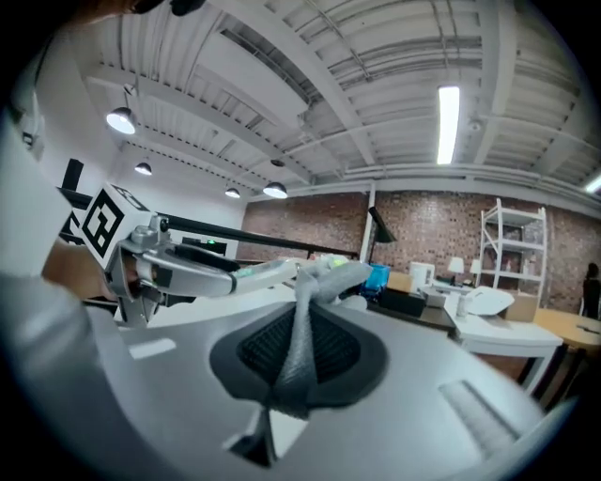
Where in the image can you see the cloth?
(303, 343)

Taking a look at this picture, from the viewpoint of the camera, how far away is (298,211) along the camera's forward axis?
14.047 feet

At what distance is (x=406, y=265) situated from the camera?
2232 mm

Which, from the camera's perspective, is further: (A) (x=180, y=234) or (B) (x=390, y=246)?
(A) (x=180, y=234)

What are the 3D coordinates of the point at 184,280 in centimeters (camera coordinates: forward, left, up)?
(10.9, 11.2, -4.4)

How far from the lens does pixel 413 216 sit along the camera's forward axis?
2280mm

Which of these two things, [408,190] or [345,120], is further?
[408,190]

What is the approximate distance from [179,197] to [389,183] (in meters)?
6.342

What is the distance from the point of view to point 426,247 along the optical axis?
2.037 metres

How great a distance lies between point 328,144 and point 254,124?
1523mm

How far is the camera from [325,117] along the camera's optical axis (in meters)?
1.889

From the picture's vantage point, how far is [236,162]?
397.7 cm

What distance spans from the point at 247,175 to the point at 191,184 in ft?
7.202

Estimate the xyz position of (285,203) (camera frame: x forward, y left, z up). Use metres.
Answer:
(4.735, 0.534, 1.049)

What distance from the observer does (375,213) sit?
0.713 metres

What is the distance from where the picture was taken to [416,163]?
1892 mm

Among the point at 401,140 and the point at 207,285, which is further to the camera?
the point at 401,140

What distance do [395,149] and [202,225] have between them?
10.309 feet
